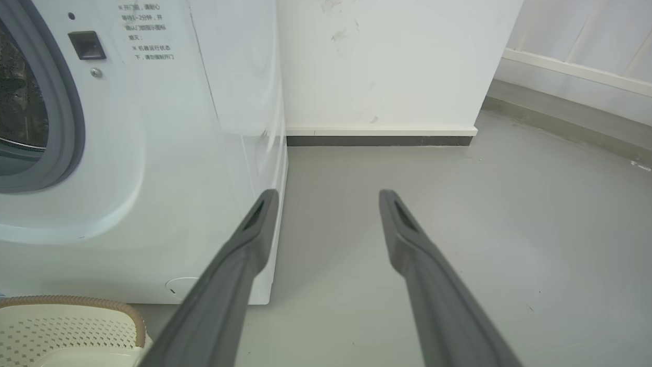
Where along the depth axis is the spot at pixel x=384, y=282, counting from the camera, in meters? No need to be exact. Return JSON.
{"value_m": 0.56}
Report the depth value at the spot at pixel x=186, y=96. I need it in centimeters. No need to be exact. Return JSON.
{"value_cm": 21}
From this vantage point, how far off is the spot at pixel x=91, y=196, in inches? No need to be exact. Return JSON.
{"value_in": 12}
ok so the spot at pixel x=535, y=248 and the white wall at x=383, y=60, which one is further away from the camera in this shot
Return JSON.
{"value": "white wall at x=383, y=60"}
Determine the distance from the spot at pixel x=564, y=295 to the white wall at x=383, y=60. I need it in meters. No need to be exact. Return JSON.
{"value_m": 0.74}
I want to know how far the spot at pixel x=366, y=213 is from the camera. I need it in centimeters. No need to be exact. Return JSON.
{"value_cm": 72}
